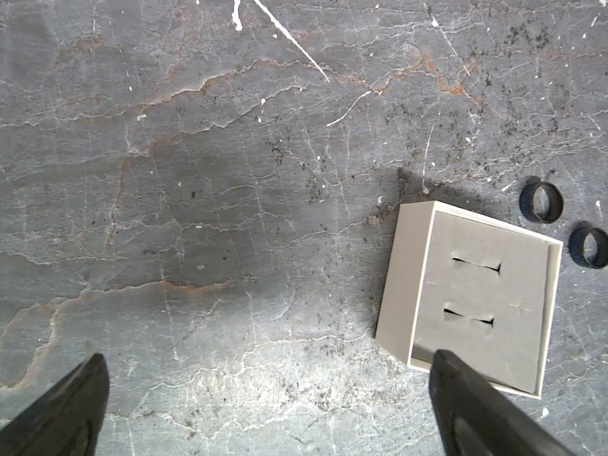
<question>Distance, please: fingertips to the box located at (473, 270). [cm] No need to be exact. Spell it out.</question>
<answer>twelve centimetres</answer>
